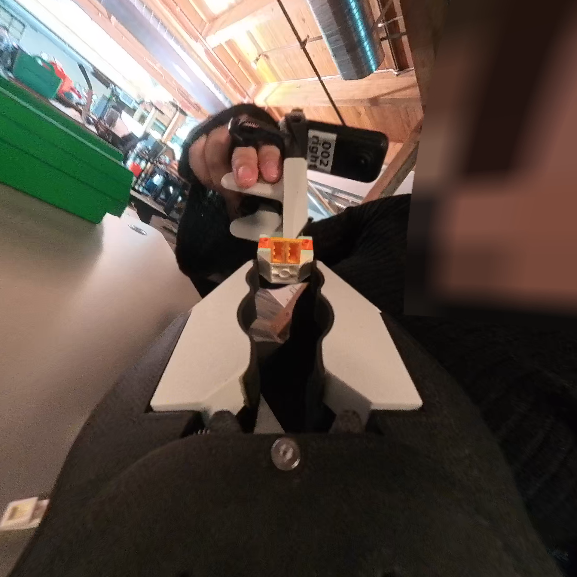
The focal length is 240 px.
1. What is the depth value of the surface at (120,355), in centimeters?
About 19.2 centimeters.
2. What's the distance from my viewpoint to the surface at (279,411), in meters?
About 0.255 meters.
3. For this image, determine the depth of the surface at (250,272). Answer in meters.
About 0.119 meters.
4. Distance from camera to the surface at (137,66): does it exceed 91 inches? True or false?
True.
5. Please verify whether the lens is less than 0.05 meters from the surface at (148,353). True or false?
False.
